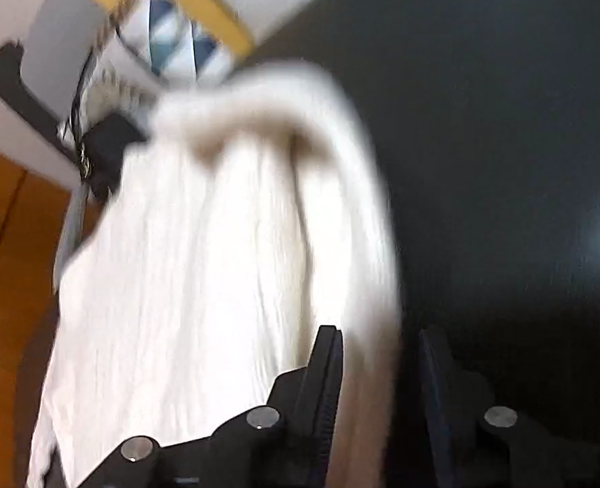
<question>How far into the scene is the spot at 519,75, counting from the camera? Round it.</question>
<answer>Maybe 0.16 meters.</answer>
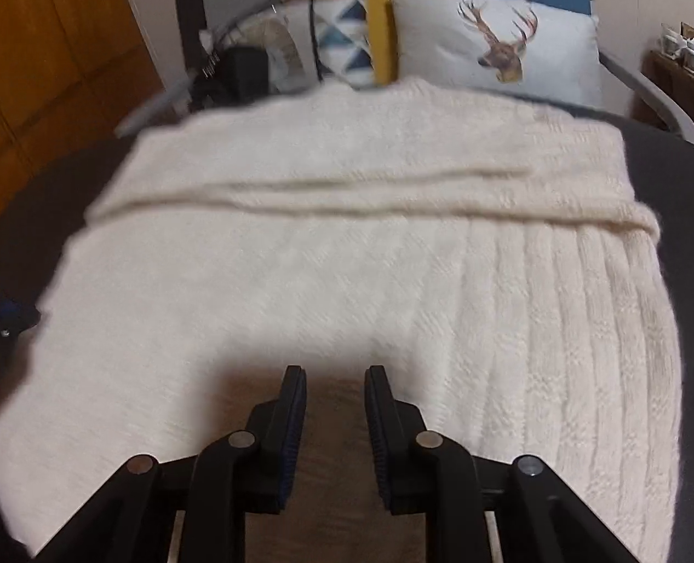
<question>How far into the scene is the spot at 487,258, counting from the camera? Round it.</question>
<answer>Maybe 0.16 meters.</answer>
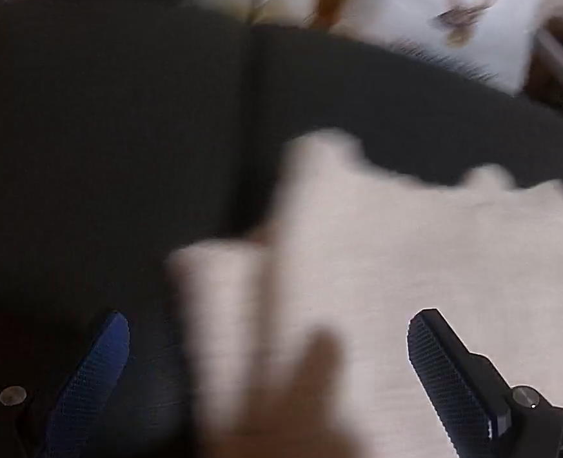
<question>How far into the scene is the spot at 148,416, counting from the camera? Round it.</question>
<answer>Maybe 0.15 meters.</answer>
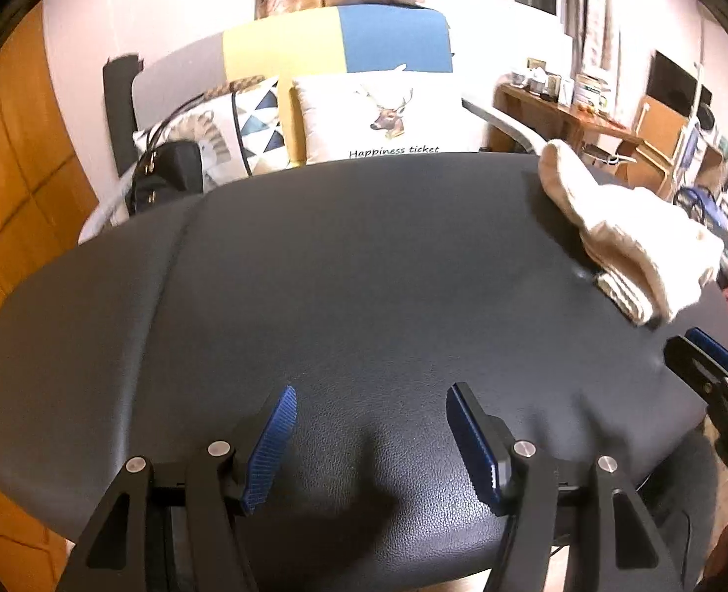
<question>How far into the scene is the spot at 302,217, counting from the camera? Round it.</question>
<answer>Maybe 0.38 meters.</answer>
